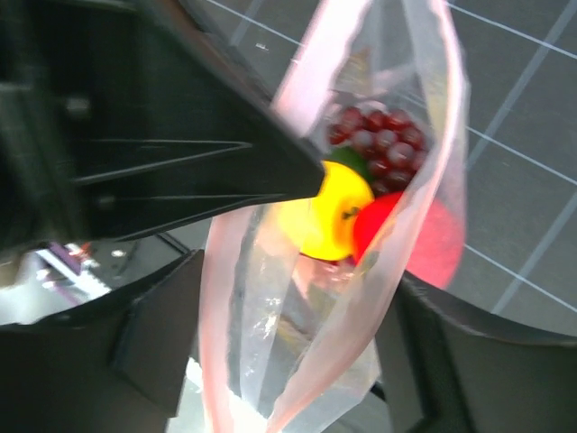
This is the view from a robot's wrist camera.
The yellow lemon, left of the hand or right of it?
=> right
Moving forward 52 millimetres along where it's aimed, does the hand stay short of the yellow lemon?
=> Yes
